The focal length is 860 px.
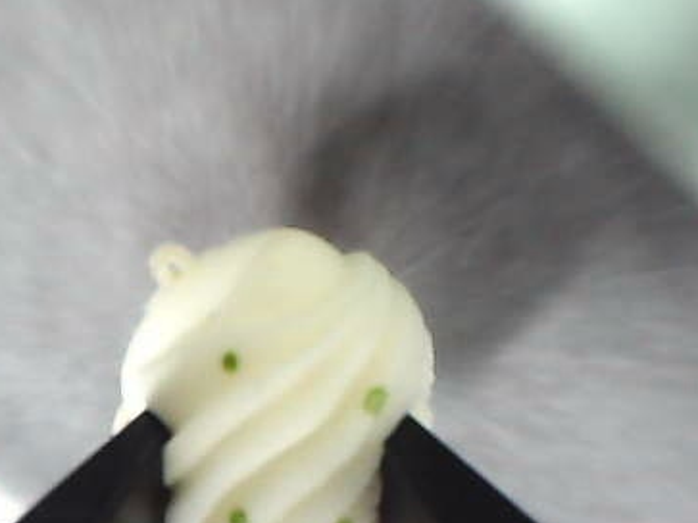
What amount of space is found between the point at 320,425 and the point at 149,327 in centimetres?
2.7

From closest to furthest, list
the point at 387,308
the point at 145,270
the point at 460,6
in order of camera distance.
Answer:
the point at 387,308, the point at 460,6, the point at 145,270

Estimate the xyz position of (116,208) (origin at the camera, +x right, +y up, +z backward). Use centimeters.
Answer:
(-4.4, 1.0, -16.1)

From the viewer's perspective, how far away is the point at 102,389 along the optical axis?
176 mm

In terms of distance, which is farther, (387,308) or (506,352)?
(506,352)

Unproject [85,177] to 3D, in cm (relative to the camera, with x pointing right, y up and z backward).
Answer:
(-4.9, 1.6, -15.8)

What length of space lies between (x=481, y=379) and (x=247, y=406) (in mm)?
79

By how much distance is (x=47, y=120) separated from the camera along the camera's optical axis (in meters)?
0.153

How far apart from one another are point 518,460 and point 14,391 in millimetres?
105

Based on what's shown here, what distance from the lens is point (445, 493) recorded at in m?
0.095

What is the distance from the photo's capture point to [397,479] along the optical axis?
104 millimetres

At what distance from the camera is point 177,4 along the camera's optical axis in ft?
0.477

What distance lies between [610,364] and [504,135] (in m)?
0.052

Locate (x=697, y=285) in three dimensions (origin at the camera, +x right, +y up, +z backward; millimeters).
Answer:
(64, -4, -169)

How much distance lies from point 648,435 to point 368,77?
0.092 m

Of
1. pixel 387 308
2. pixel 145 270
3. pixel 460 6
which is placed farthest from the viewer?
pixel 145 270

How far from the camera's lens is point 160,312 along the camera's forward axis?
0.115 m

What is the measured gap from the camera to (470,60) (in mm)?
150

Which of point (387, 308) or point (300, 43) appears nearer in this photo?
point (387, 308)

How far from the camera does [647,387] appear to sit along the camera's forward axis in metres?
0.178

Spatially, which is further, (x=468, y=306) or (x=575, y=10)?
(x=468, y=306)

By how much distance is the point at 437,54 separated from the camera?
0.492 ft
